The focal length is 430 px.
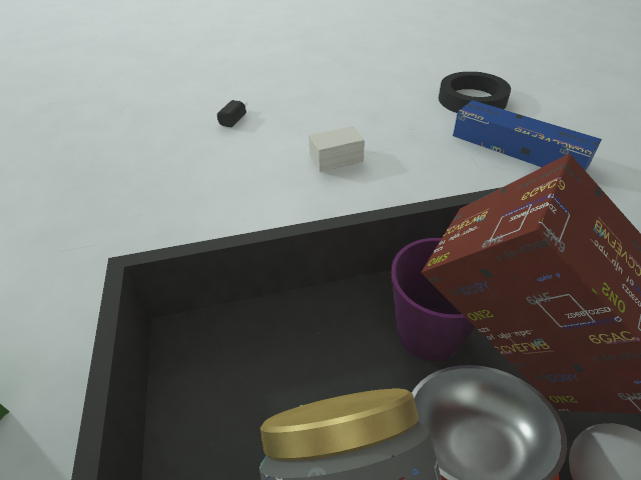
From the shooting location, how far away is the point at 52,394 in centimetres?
35.4

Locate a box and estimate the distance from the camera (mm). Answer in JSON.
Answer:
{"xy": [522, 136], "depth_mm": 548}

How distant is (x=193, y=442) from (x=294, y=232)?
18.1 cm

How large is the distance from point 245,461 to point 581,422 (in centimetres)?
24.9

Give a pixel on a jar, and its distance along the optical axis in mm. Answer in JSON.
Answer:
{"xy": [350, 440], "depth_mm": 186}

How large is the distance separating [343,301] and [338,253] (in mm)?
47

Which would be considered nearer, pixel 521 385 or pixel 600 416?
pixel 521 385

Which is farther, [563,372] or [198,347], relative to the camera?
[198,347]

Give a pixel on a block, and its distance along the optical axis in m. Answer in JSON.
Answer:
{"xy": [337, 148], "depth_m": 0.547}

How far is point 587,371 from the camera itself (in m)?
0.239

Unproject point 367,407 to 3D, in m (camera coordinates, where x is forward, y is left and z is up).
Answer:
(0.201, -0.022, -0.078)

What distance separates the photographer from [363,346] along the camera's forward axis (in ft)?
1.224

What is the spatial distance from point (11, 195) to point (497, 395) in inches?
23.55

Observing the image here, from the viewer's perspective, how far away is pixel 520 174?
545mm

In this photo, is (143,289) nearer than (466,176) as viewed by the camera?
Yes

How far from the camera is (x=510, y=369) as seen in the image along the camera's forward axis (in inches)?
13.91

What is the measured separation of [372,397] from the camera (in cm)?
23.0

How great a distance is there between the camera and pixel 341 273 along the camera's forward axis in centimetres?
42.0

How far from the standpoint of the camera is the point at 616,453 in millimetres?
255

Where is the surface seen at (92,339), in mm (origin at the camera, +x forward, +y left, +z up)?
(391, 207, -90)

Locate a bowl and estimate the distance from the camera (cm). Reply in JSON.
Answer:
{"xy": [490, 425], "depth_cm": 28.9}
